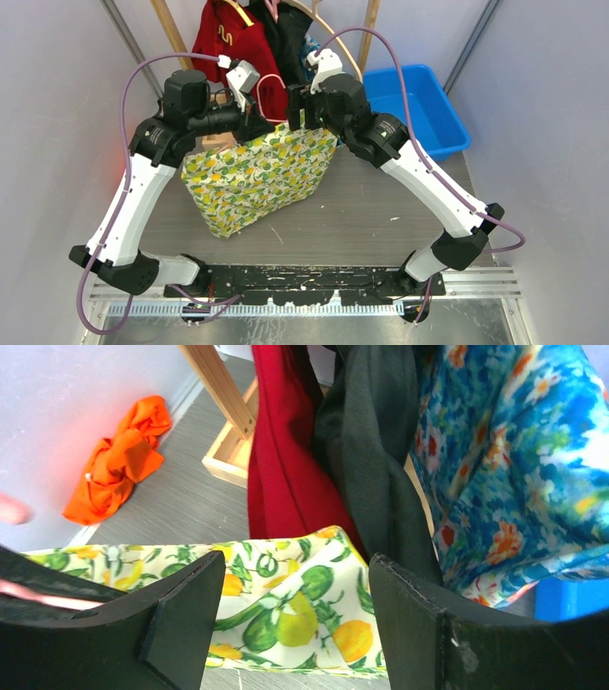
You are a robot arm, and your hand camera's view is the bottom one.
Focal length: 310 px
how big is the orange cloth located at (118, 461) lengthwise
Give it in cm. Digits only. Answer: 31.5
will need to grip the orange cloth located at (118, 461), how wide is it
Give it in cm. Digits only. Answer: 11.6
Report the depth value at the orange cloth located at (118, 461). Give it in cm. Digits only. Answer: 59.8
